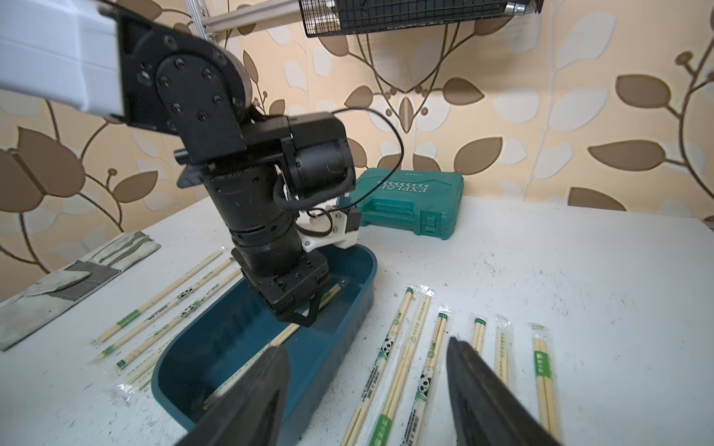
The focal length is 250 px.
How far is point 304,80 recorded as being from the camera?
2.283ft

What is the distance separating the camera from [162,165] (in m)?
0.712

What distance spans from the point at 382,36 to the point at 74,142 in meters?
0.723

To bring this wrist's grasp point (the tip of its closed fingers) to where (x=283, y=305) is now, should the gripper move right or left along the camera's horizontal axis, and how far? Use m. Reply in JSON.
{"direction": "left", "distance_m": 0.075}

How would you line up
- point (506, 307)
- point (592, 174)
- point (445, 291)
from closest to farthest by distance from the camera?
1. point (506, 307)
2. point (445, 291)
3. point (592, 174)

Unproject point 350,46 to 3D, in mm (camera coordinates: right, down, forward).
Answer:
(-29, -387, 600)

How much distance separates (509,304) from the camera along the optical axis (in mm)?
331

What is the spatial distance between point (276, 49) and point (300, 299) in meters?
0.709

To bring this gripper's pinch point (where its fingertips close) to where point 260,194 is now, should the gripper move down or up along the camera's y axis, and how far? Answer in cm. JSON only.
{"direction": "up", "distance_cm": 6.9}

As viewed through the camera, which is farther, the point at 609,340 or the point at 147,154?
the point at 147,154

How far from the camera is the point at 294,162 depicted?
0.195 m

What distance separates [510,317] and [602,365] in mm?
89

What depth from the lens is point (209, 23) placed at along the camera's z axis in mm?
732

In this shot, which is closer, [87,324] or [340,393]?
[340,393]

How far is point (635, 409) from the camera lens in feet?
0.742

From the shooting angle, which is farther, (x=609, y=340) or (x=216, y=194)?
(x=609, y=340)

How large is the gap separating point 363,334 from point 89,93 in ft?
1.031

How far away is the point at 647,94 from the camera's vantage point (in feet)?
1.344

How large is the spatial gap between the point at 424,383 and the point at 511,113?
498 millimetres

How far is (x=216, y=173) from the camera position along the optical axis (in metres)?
0.185

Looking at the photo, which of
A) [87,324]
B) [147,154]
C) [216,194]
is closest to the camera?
[216,194]

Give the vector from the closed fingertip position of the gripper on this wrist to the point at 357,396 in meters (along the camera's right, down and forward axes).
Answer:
(-0.005, 0.123, 0.167)

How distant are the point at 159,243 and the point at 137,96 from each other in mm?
557

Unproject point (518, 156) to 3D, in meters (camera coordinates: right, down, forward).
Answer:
(0.334, -0.125, 0.536)

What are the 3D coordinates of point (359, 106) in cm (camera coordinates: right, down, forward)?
(-0.7, -27.5, 65.6)

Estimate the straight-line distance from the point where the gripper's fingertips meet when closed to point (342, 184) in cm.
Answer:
14.0

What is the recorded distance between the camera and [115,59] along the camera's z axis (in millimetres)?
138
